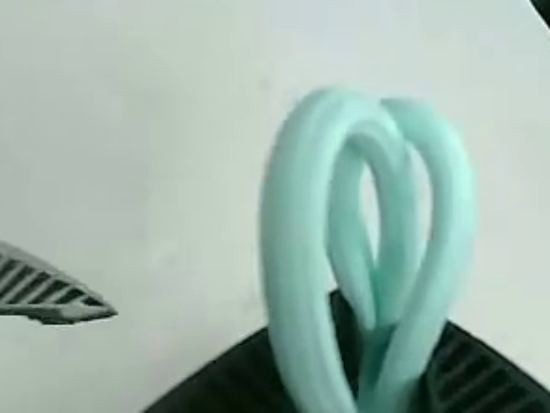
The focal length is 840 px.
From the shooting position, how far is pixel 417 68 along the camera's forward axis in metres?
0.503

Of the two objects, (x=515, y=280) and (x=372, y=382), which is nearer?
(x=372, y=382)

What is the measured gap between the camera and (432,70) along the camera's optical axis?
505mm

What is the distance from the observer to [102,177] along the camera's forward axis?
42.8 cm

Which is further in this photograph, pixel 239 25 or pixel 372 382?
pixel 239 25

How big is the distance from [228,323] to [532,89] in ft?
0.815

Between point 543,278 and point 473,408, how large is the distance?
1.198 feet

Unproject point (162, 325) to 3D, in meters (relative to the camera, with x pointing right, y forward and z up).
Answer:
(-0.050, 0.400, -0.054)

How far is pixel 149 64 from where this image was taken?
1.522ft

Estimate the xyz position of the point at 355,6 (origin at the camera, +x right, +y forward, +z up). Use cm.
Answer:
(4.9, 51.6, 12.3)

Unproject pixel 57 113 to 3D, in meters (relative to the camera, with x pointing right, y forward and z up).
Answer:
(-0.106, 0.439, 0.046)

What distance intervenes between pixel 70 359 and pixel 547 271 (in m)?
0.248

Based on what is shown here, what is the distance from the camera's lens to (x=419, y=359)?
0.121 metres

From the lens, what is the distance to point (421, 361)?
0.397 feet

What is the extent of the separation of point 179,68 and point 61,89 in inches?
2.39

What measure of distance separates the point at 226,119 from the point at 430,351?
1.134 ft

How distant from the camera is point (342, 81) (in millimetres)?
487

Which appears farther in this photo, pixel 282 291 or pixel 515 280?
pixel 515 280

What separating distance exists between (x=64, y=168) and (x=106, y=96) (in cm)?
4.6

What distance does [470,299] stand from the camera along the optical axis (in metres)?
0.437

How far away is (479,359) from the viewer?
0.389 ft
